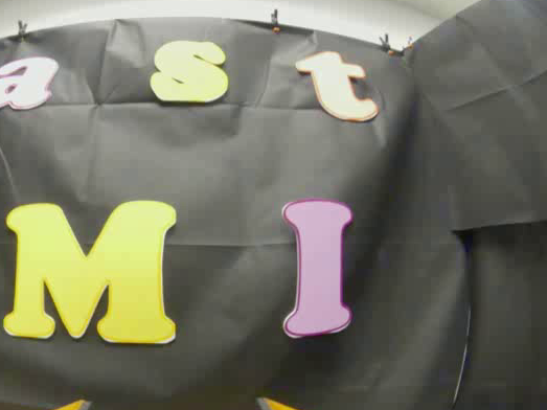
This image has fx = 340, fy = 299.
Prompt: Compute the depth of the point at (65, 360) in camera coordinates.
Response: Roughly 50.4 centimeters

Prompt: So how far away from us is the point at (30, 315) in this picture?
Response: Roughly 50.6 centimeters

Prompt: Find the depth of the point at (271, 331).
Response: Roughly 65.0 centimeters

Prompt: depth check: the point at (6, 110) vs the point at (129, 348), which is farther
Response: The point at (6, 110)

Prompt: In this picture, how far from the camera is the point at (335, 359)?
Response: Roughly 67.2 centimeters

Prompt: distance the point at (6, 110) and the point at (65, 360)
Response: Roughly 72.4 centimeters

Prompt: How far is it from the point at (335, 359) over to the point at (95, 242)?
Response: Roughly 59.8 centimeters

